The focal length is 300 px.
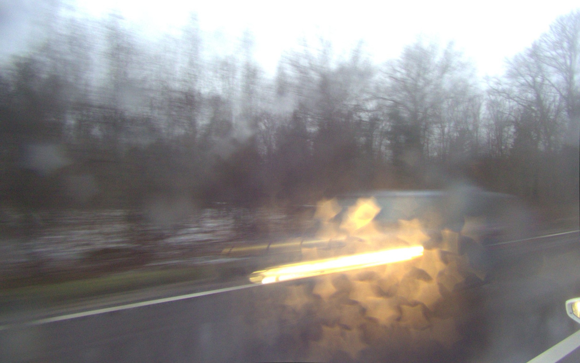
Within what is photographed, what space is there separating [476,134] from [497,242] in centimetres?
2155

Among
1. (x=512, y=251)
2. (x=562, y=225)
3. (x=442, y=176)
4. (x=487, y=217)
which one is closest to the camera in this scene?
(x=487, y=217)

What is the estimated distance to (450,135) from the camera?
1793cm

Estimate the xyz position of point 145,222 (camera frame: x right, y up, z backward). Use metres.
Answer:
(-4.48, -1.14, -9.09)

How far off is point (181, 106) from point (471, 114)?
2030 centimetres

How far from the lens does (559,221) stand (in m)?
13.5

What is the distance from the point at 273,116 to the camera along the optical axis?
1325 centimetres

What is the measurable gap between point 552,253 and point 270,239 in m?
10.2

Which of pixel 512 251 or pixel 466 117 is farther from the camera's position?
pixel 466 117

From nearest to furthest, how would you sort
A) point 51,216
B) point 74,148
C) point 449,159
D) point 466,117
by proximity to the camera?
point 51,216 → point 74,148 → point 449,159 → point 466,117

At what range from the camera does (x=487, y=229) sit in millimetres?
4000

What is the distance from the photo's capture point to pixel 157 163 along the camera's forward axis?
10165 mm

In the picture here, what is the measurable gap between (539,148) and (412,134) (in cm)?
1614

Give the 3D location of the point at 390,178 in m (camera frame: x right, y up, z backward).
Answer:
(6.72, 0.37, -20.36)

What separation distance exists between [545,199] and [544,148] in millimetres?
7662

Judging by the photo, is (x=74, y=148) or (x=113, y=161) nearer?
(x=74, y=148)

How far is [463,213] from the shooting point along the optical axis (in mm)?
5089

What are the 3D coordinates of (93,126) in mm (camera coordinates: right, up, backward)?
(-6293, 1744, -9415)

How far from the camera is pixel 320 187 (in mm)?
13040

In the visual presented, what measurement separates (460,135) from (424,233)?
793 inches

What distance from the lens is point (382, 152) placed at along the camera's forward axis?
20.7 metres

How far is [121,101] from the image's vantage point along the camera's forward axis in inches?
344

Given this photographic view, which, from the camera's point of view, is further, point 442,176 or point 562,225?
point 442,176
